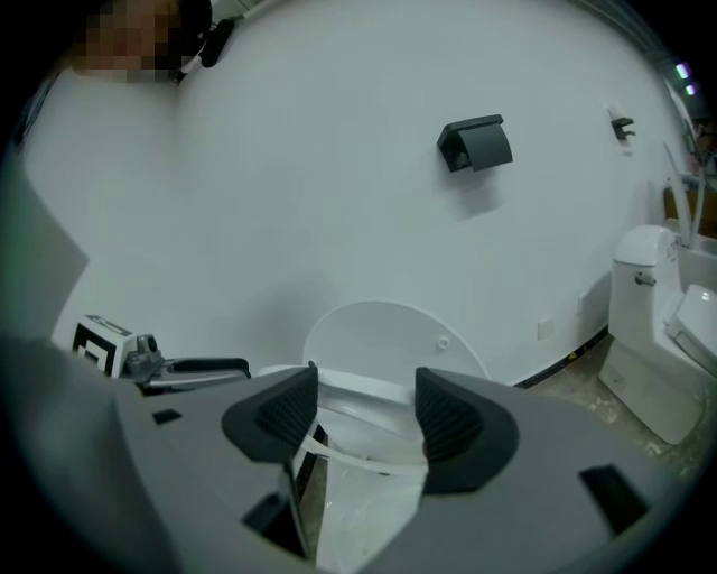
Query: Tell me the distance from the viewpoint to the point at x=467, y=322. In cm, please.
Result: Roughly 51.7 cm.
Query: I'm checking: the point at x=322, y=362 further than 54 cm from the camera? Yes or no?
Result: no
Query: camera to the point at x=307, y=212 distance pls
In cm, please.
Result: 49.5 cm or so.
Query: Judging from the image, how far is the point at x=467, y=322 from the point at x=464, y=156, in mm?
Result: Close to 496 mm.
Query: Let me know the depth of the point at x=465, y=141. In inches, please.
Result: I'd estimate 11.2 in.
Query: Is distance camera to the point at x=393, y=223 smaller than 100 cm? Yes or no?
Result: yes
